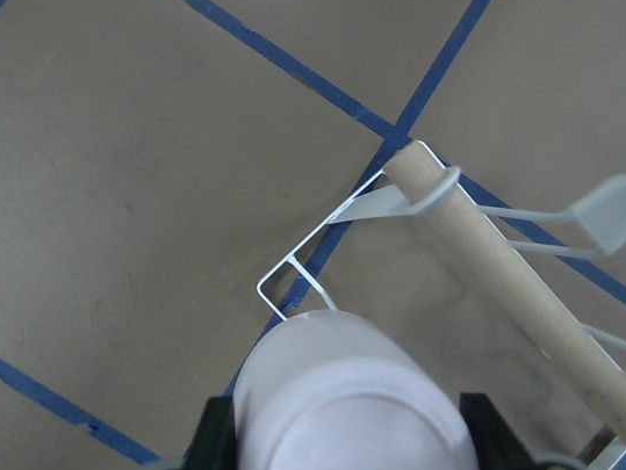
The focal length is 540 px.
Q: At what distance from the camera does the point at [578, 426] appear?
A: 0.338 m
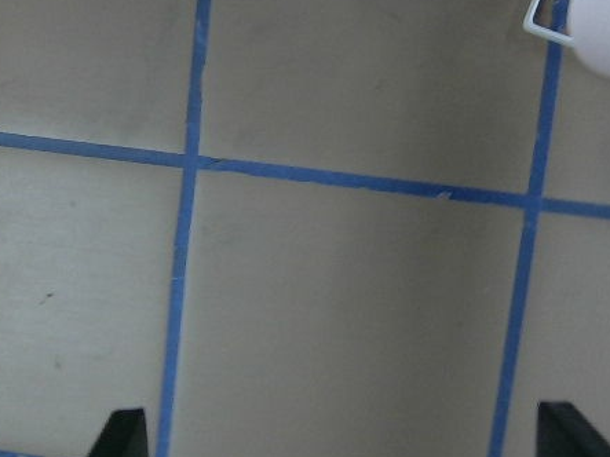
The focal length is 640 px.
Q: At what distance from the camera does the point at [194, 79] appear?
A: 0.436 m
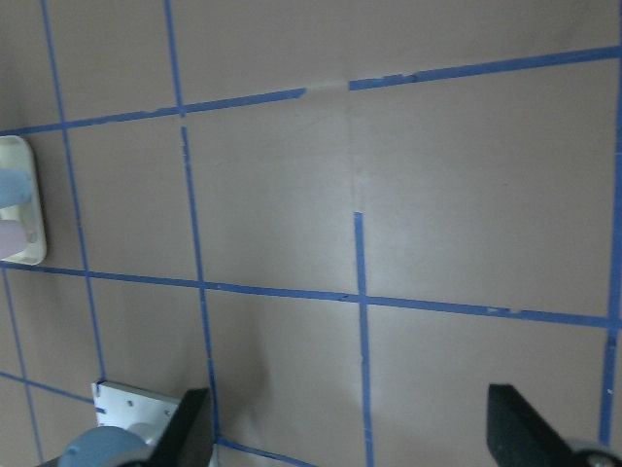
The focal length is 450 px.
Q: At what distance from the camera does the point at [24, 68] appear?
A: 0.715 m
